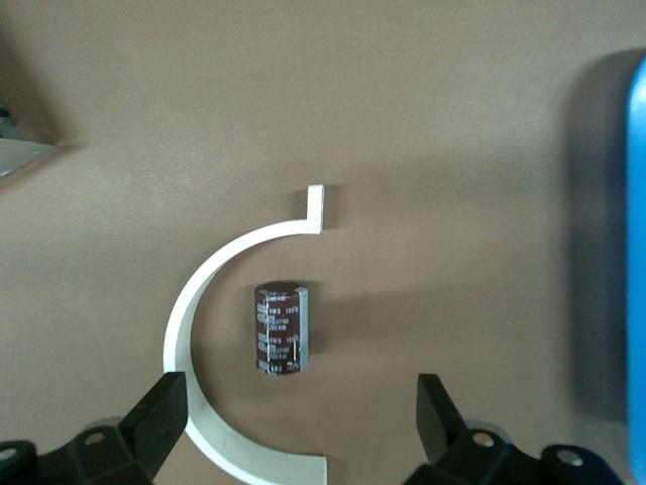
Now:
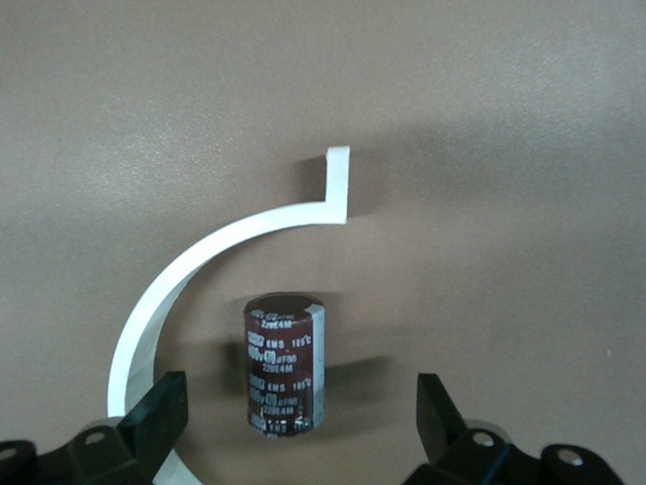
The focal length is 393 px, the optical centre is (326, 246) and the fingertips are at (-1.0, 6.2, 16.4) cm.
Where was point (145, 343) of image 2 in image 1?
[188, 316]
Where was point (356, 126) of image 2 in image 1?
[329, 169]
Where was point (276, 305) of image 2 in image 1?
[275, 287]
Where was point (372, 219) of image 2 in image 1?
[341, 231]
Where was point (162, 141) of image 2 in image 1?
[200, 179]
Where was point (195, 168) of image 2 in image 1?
[222, 196]
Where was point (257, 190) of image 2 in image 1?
[264, 211]
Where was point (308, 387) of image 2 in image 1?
[296, 341]
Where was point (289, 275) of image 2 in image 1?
[285, 268]
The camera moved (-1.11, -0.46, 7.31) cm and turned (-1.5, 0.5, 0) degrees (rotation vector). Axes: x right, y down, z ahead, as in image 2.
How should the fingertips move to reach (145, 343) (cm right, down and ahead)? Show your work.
Same point in image 1: (188, 316)
Lens distortion: small
Without the rotation = (188, 316) rotated by (1.5, -0.5, 0) degrees = (185, 306)
Disparity in x = 185 - 145 = 40 px
Pixels from centre = 185 - 326 = -141 px
Depth = (focal length * move right - pixels from centre * move ahead) / disparity = (393 * (-1.11) - (-141) * 7.31) / 40 = (-436.23 - (-1030.71)) / 40 = 594.48 / 40 = 14.9 cm
Right of the camera = (x - centre x) * depth / focal length = (145 - 326) * 14.9 / 393 = -6.9 cm
Down from the camera = (y - centre y) * depth / focal length = (343 - 246) * 14.9 / 393 = 3.7 cm
From the fingertips = (right, down, depth) - fingertips = (-6.9, 3.7, 14.9) - (-1.0, 6.2, 16.4) = (-5.9, -2.5, -1.5) cm
Is that point where the fingertips would close? no
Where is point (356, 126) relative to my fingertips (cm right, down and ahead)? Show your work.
Same point in image 1: (329, 169)
Lens distortion: small
Without the rotation = (329, 169) rotated by (1.5, -0.5, 0) degrees = (326, 158)
Disparity in y = 158 - 126 = 32 px
Pixels from centre = 158 - 246 = -88 px
Depth = (focal length * move down - pixels from centre * move ahead) / disparity = (393 * (-0.46) - (-88) * 7.31) / 32 = (-180.78 - (-643.28)) / 32 = 462.5 / 32 = 14.5 cm
Right of the camera = (x - centre x) * depth / focal length = (356 - 326) * 14.5 / 393 = 1.1 cm
Down from the camera = (y - centre y) * depth / focal length = (126 - 246) * 14.5 / 393 = -4.4 cm
From the fingertips = (right, down, depth) - fingertips = (1.1, -4.4, 14.5) - (-1.0, 6.2, 16.4) = (2.1, -10.6, -1.9) cm
Is that point where the fingertips would close? no
